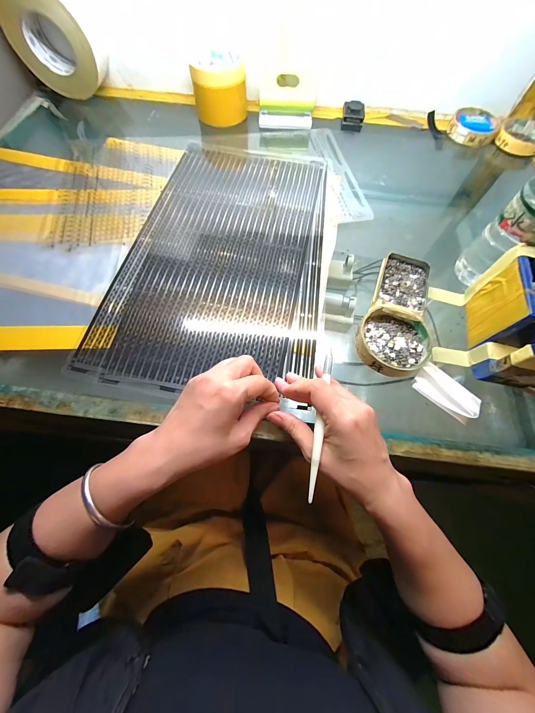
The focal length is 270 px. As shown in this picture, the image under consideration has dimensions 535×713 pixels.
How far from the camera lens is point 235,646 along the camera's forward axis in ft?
1.09

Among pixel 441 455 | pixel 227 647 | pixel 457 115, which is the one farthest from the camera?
pixel 457 115

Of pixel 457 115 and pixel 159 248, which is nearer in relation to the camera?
pixel 159 248

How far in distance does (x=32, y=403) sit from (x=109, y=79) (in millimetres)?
639

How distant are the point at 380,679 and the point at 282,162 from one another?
0.64 metres

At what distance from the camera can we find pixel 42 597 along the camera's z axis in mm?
210

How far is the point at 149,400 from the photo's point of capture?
0.29 meters

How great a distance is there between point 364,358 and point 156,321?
0.25 m

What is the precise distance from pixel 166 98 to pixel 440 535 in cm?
88.4

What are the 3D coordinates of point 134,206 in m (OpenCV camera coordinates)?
(-0.201, -0.228, 0.404)

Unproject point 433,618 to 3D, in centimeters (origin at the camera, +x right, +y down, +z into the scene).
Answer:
(14.5, 22.9, 23.4)

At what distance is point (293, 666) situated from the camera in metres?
0.31

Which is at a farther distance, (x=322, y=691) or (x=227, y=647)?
(x=227, y=647)

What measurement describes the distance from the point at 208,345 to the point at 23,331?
421 millimetres

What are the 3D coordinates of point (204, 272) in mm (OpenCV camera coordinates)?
(-83, -112, 355)

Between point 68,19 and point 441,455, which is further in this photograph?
point 68,19

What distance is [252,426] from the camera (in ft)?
0.83

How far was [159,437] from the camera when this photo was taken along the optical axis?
0.23 metres

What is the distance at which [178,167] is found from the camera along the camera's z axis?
443 mm

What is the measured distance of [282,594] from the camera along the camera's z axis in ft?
1.11

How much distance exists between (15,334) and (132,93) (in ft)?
1.77

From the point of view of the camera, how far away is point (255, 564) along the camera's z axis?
0.35 meters

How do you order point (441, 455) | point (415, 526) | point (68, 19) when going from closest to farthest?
point (415, 526)
point (441, 455)
point (68, 19)
